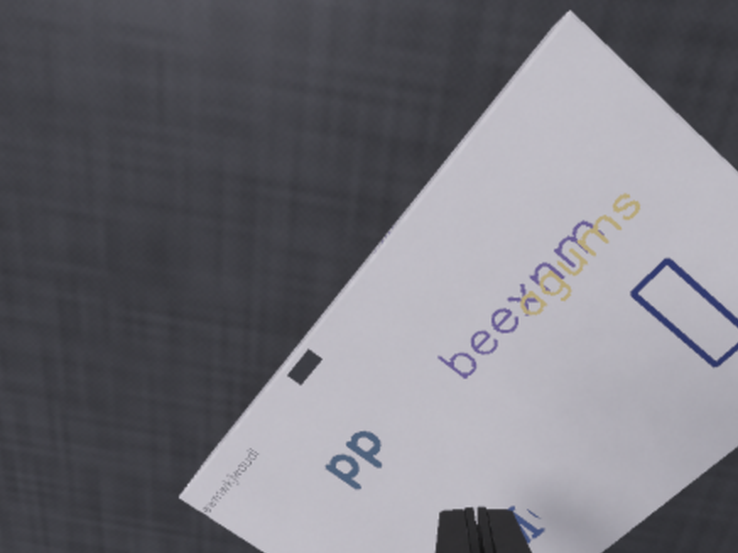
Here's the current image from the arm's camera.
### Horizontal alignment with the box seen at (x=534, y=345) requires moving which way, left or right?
Right.

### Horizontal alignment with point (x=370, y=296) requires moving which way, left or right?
Left.

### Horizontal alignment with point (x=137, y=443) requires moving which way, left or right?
Left.

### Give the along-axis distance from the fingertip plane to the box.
1.2 in.

